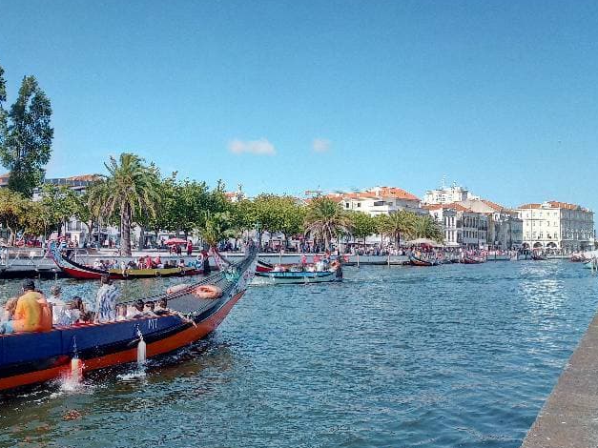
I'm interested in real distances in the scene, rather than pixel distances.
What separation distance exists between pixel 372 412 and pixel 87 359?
6.49 meters

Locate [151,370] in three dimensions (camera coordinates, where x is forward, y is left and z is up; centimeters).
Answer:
(1525, 363, -360)

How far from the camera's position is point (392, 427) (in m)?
11.2

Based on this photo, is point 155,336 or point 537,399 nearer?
point 537,399

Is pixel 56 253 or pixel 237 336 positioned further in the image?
pixel 56 253

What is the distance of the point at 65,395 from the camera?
12694 millimetres

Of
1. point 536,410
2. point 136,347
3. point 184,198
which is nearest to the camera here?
point 536,410

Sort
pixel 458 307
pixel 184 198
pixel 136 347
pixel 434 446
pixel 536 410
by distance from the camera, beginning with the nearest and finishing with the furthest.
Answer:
pixel 434 446
pixel 536 410
pixel 136 347
pixel 458 307
pixel 184 198

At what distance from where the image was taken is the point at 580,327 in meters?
24.4

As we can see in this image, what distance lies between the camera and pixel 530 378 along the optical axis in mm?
14894

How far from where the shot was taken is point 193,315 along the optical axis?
1807 cm

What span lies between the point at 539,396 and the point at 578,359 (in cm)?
276

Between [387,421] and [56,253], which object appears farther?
[56,253]

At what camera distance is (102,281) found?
1561 centimetres

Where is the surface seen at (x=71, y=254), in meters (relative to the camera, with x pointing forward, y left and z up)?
(56.66, 20.99, -2.87)

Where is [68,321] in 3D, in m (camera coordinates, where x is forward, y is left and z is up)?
(14.30, 5.36, -2.28)

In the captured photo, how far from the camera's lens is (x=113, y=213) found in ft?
218

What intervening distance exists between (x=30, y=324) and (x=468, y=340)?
13.8m

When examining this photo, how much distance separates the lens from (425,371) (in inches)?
622

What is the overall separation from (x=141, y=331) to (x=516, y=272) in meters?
71.8

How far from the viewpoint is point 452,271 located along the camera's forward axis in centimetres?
8010

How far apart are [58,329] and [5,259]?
38833mm

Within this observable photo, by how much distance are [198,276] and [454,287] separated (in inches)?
885
